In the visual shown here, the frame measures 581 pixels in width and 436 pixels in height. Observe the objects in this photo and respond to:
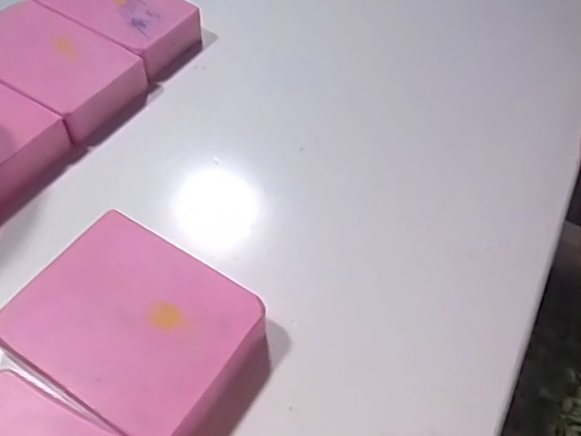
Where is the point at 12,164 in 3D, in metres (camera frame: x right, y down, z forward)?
(-0.103, -0.021, 0.215)

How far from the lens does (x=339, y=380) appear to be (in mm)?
191

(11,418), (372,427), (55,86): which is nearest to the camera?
(11,418)

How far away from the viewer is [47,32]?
25.1 centimetres

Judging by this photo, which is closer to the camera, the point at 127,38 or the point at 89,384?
the point at 89,384

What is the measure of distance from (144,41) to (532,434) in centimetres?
23.8

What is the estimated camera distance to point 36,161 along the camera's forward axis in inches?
8.81

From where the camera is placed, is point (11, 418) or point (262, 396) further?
point (262, 396)

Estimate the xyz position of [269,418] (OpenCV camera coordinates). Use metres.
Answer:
(-0.006, 0.063, 0.181)

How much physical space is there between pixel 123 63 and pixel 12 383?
0.456 ft

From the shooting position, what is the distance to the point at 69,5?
26.2 cm

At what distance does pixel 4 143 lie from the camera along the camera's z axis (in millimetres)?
215

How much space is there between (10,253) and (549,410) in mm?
223

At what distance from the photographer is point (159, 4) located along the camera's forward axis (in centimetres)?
26.6

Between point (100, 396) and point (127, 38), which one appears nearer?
point (100, 396)

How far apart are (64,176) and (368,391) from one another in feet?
0.473

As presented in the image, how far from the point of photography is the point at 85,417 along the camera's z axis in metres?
0.161

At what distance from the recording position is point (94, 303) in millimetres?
181

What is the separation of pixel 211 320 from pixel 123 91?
0.398 feet

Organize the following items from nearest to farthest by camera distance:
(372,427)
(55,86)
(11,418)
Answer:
1. (11,418)
2. (372,427)
3. (55,86)

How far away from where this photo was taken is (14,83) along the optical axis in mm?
233

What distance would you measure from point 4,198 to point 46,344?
7.1 centimetres

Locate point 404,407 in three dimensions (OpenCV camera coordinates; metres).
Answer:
(0.038, 0.063, 0.186)
